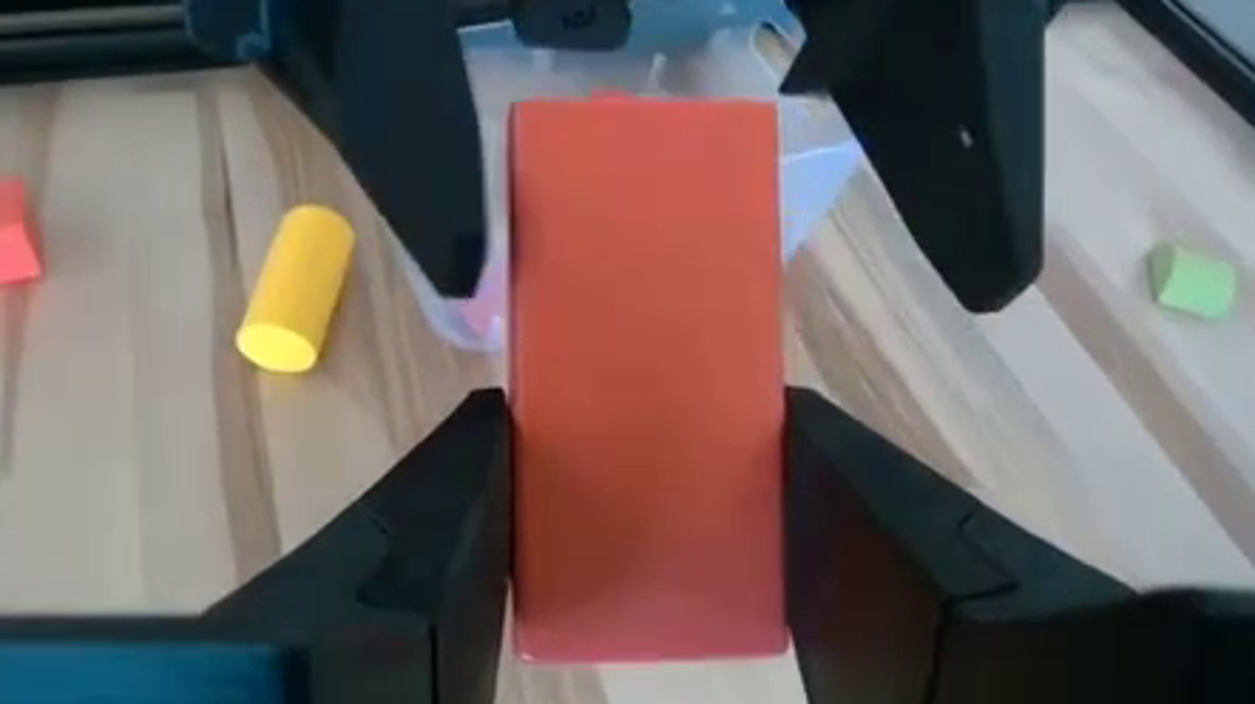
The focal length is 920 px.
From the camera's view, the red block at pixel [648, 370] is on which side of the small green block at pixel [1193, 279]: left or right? Left
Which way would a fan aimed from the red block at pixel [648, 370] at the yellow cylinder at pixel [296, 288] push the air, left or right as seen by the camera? Left
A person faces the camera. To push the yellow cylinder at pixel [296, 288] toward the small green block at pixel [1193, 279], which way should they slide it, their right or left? Left
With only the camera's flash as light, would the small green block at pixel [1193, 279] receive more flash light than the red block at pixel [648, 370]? No
